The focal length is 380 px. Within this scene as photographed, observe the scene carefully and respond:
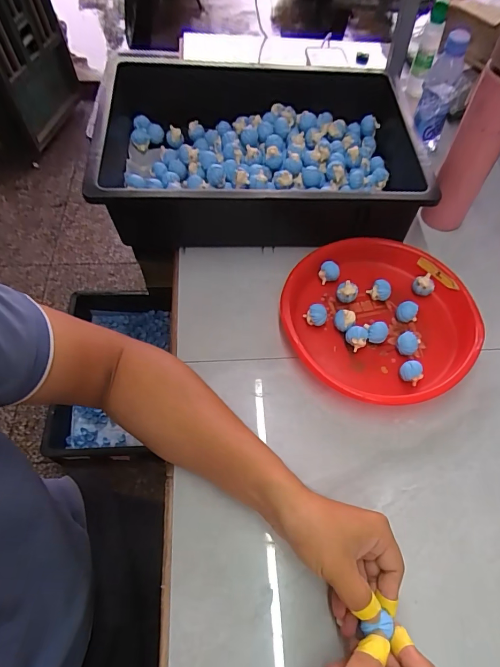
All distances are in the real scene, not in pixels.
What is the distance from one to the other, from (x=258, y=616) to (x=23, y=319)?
0.33 meters

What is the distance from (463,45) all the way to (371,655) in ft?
2.56

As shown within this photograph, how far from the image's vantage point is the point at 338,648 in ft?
0.92

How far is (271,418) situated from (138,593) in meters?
0.29

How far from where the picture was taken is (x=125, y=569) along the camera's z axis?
0.45 m

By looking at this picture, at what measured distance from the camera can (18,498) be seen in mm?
319

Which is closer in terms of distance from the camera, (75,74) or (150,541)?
(150,541)

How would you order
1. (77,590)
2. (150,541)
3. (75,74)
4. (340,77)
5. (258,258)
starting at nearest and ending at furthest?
(77,590), (150,541), (258,258), (340,77), (75,74)

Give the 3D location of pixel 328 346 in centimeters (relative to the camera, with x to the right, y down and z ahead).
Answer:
(10.4, 2.3, 48.7)

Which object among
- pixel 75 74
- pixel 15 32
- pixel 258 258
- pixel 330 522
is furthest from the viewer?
pixel 75 74

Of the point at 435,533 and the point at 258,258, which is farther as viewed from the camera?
the point at 258,258

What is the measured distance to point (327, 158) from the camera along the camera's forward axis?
642 millimetres

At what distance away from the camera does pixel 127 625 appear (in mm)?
412

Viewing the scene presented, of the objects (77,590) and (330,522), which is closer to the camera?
(330,522)

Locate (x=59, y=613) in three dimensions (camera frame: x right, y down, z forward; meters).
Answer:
(-0.191, 0.283, 0.345)

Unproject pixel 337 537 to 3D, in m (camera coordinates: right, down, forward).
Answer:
(0.074, 0.174, 0.282)

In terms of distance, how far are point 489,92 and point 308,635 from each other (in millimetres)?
641

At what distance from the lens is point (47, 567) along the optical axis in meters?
0.34

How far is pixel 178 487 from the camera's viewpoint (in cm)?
39.1

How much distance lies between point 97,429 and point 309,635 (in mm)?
1014

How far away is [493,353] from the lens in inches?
18.88

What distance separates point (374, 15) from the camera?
213.0cm

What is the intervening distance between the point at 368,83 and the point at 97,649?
2.966 feet
